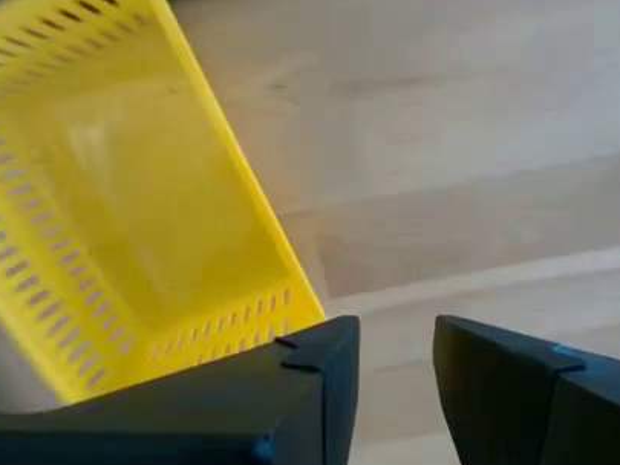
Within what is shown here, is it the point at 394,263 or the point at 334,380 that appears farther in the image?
the point at 394,263

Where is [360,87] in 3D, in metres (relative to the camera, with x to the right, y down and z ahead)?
(0.023, -0.064, 0.221)

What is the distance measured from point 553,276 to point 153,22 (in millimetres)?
222

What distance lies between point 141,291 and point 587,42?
9.35 inches

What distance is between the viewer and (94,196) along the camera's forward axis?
0.232 metres

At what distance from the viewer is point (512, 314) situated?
25.6 centimetres

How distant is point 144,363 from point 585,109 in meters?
0.240

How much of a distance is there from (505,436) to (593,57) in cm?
20.8

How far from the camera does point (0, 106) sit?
0.212 metres

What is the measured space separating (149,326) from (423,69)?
0.592ft

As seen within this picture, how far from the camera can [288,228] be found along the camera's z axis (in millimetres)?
241

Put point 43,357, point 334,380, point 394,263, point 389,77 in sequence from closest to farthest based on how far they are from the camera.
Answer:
point 334,380, point 43,357, point 389,77, point 394,263

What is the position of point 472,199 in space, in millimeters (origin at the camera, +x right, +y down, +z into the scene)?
(79, -16, 236)

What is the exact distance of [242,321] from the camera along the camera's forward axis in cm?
23.5

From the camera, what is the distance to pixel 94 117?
22.3cm

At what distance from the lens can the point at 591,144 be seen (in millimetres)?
228

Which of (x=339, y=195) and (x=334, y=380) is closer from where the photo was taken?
(x=334, y=380)

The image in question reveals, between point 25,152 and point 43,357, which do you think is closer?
point 43,357

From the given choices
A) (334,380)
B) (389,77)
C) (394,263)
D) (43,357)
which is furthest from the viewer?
(394,263)

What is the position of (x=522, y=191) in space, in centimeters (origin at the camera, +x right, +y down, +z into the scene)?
(10.4, -2.0, 23.5)

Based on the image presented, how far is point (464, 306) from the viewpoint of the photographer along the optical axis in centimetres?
25.5

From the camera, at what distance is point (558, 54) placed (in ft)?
0.706

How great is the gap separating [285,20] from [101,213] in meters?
0.118
